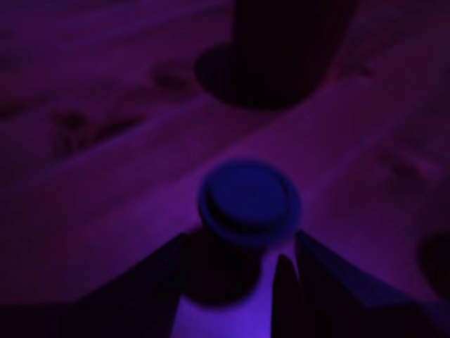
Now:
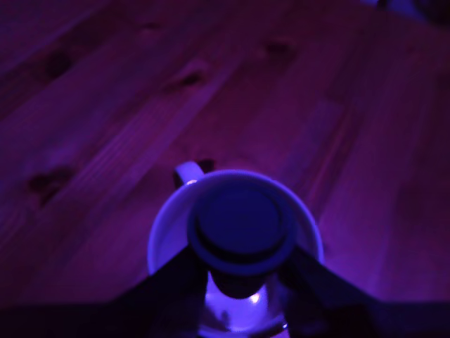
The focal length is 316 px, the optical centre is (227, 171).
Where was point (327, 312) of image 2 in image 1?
on the gripper
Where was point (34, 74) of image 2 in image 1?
out of view
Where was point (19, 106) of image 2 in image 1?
out of view
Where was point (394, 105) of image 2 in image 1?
out of view
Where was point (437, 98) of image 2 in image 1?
out of view
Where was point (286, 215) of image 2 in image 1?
on the gripper
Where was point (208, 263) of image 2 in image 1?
on the gripper
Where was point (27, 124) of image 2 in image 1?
out of view
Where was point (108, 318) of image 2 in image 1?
on the gripper
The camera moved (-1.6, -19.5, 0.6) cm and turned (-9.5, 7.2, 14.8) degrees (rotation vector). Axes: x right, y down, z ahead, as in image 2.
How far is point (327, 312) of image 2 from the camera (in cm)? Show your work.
Match in image 1: it moves with the camera, so can't triangulate
Depth by eye ≈ 7.0 cm
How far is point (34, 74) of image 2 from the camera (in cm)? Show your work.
Match in image 1: out of view, so can't triangulate
Depth by eye ≈ 31.4 cm
